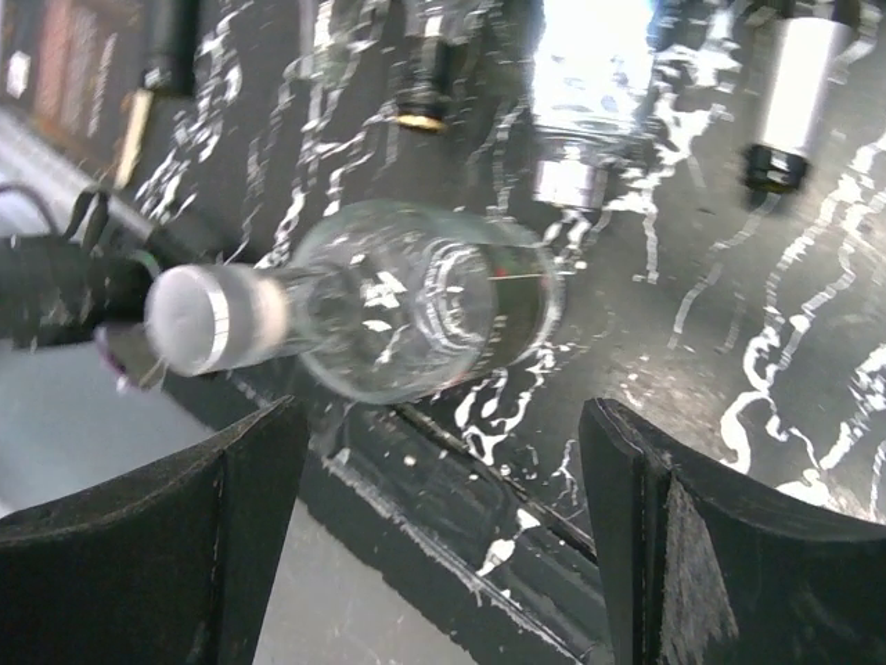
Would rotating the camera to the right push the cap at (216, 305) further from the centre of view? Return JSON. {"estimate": "yes"}
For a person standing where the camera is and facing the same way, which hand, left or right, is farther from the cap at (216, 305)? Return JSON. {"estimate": "right"}
